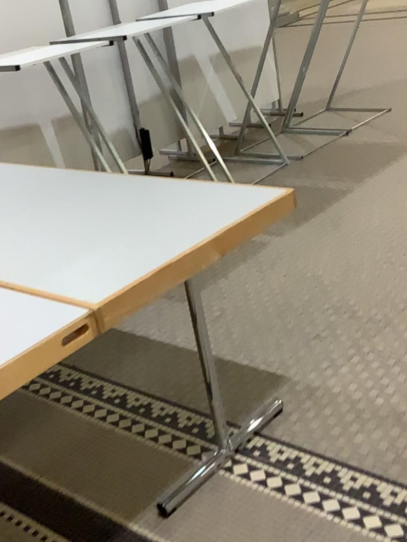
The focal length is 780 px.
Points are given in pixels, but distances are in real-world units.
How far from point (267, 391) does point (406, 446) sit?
546 millimetres

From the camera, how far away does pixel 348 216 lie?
4036mm

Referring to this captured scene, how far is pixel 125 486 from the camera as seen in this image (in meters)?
2.36

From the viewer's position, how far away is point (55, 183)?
2.78 meters

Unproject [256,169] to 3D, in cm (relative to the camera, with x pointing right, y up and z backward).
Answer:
(34, 65, -492)

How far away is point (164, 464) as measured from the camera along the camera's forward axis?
243 cm

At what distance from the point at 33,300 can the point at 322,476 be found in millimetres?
983

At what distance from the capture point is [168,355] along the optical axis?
122 inches

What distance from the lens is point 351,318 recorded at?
3075 mm

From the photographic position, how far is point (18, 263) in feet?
6.96

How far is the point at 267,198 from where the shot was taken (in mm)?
2307

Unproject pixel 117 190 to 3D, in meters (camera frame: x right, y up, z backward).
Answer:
(-0.28, 0.26, -2.56)

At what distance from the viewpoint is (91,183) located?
270 centimetres

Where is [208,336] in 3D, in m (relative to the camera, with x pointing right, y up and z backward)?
(0.02, -0.26, -3.10)
